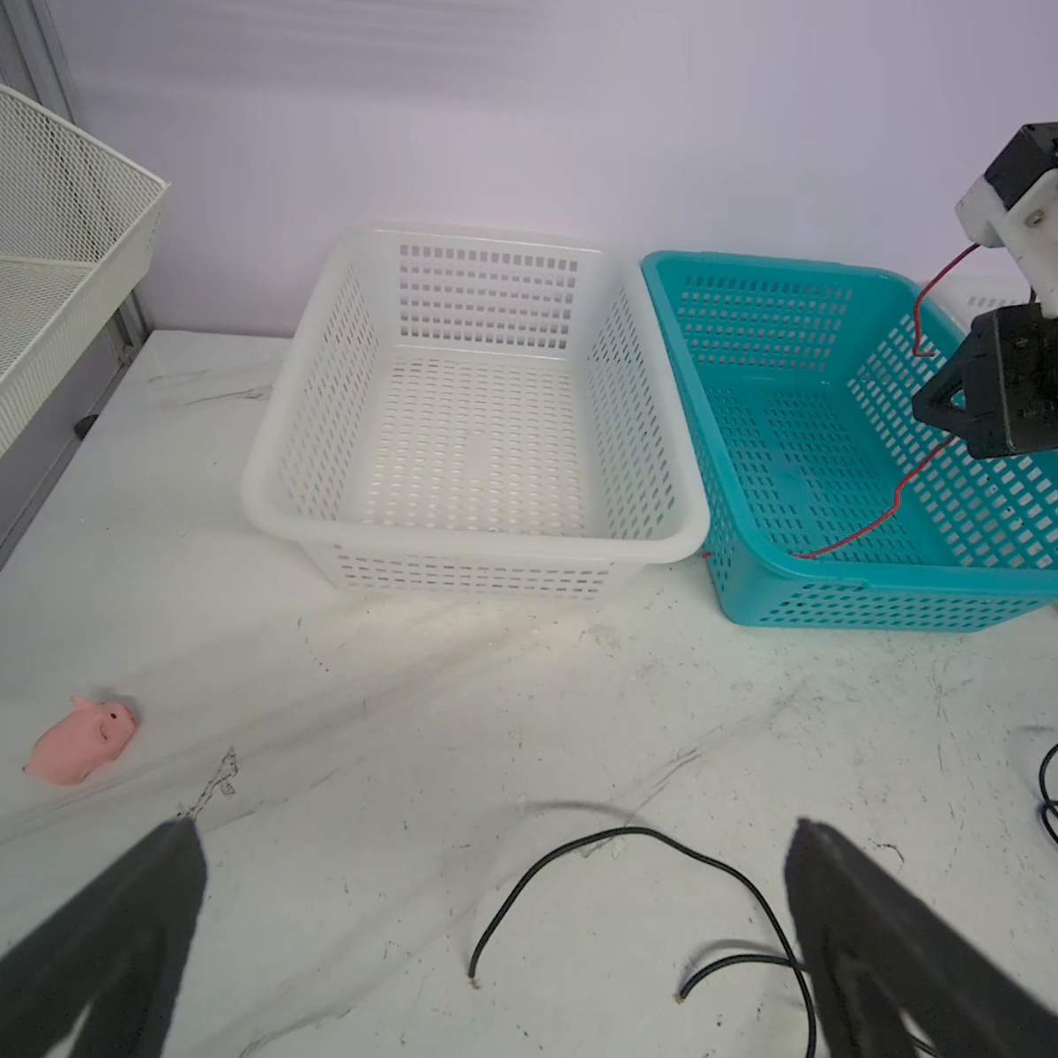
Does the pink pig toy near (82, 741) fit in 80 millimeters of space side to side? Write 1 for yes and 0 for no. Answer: 1
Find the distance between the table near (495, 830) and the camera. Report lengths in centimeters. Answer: roughly 32.4 centimeters
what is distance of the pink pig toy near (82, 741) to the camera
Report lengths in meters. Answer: roughly 0.311 meters
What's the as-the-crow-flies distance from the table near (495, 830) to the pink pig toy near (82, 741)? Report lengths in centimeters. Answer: roughly 22.1 centimeters
